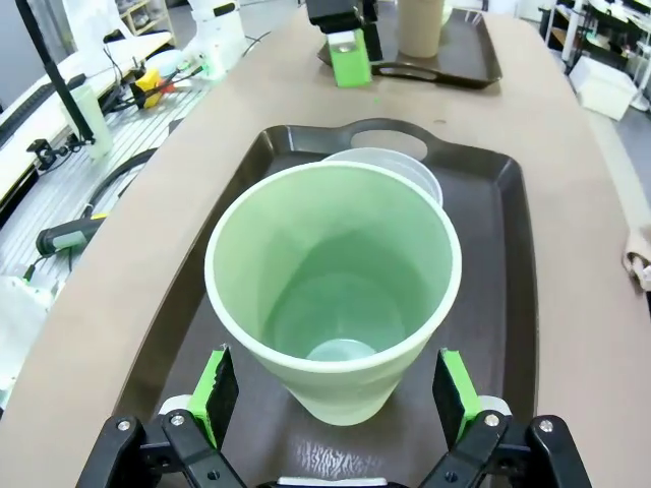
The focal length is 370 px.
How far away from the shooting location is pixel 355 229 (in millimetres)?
150

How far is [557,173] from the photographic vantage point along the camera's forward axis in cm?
37.2

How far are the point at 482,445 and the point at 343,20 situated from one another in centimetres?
30.2

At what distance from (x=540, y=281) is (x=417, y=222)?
22.8 centimetres

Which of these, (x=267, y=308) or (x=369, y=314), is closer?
(x=267, y=308)

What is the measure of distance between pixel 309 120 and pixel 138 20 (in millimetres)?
3146

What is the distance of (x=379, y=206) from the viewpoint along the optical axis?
0.455 feet

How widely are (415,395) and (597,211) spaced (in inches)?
11.58

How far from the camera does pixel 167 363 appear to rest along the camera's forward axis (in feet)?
0.86

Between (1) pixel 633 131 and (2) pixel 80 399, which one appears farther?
(1) pixel 633 131

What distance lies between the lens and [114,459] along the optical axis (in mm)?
70

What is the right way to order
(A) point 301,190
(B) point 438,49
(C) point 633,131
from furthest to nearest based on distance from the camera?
(C) point 633,131 → (B) point 438,49 → (A) point 301,190

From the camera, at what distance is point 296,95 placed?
49.5 centimetres

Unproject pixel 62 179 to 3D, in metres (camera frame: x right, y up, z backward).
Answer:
(-0.609, 0.166, -0.675)

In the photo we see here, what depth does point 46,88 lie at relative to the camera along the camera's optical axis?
2.869 ft

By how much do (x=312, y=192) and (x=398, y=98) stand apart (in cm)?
39.8

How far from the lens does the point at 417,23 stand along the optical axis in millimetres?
488

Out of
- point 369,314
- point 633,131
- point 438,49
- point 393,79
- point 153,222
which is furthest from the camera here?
point 633,131

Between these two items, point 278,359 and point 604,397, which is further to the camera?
point 604,397

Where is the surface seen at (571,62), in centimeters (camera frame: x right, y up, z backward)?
(189.7, 149.6, -219.4)

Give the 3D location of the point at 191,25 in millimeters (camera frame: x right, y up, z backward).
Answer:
(-1462, 2393, -3200)

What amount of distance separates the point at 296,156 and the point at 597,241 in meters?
0.34

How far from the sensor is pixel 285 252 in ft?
0.50
